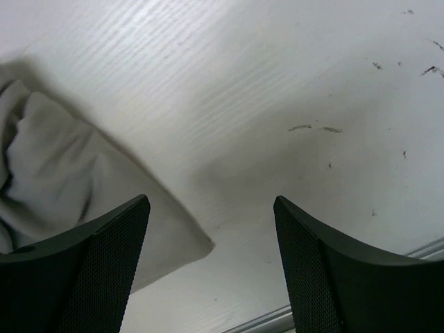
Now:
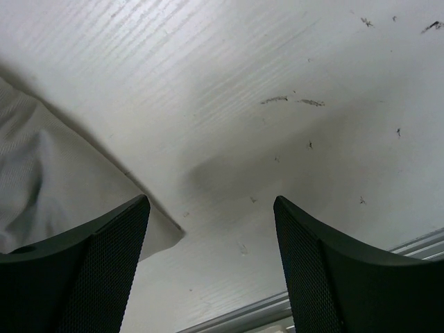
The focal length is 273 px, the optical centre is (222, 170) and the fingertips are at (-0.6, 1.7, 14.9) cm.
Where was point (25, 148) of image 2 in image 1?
[84, 169]
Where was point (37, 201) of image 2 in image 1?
[86, 215]
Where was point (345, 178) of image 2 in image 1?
[359, 194]
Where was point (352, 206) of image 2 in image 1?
[365, 218]
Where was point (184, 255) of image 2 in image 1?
[213, 266]
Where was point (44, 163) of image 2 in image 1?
[97, 181]
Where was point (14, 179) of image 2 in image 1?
[72, 196]
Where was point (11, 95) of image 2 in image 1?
[73, 124]
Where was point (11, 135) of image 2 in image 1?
[75, 158]
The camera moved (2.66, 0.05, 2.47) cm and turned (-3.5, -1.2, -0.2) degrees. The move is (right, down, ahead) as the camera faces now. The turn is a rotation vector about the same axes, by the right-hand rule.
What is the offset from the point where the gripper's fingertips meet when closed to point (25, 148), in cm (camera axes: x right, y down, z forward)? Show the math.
Same point in image 1: (84, 169)
Lens distortion: small
With the camera's turn undone = (84, 169) rotated by (3.5, 1.2, 0.2) degrees = (91, 152)
Disparity in x = 91 - 25 = 66 px
Pixels from centre = 91 - 222 = -131 px
Depth = (focal length · move right - pixels from centre · move ahead) / disparity = (273 · 2.66 - (-131) · 2.47) / 66 = (726.18 - (-323.57)) / 66 = 1049.75 / 66 = 15.9 cm
Right of the camera ≈ -11.7 cm
Down from the camera ≈ -1.3 cm
Offset = (right, down, depth) - fingertips = (-11.7, -1.3, 15.9) - (-0.6, 1.7, 14.9) = (-11.1, -3.0, 1.0) cm
Between the fingers? no
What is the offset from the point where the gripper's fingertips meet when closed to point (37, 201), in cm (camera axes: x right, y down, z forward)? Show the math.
Same point in image 1: (86, 215)
Lens distortion: small
With the camera's turn undone = (86, 215) rotated by (3.5, 1.2, 0.2) degrees = (94, 197)
Disparity in x = 94 - 37 = 57 px
Pixels from centre = 94 - 222 = -128 px
Depth = (focal length · move right - pixels from centre · move ahead) / disparity = (273 · 2.66 - (-128) · 2.47) / 57 = (726.18 - (-316.16)) / 57 = 1042.34 / 57 = 18.3 cm
Right of the camera ≈ -12.6 cm
Down from the camera ≈ 2.1 cm
Offset = (right, down, depth) - fingertips = (-12.6, 2.1, 18.3) - (-0.6, 1.7, 14.9) = (-12.0, 0.4, 3.4) cm
Between the fingers? no
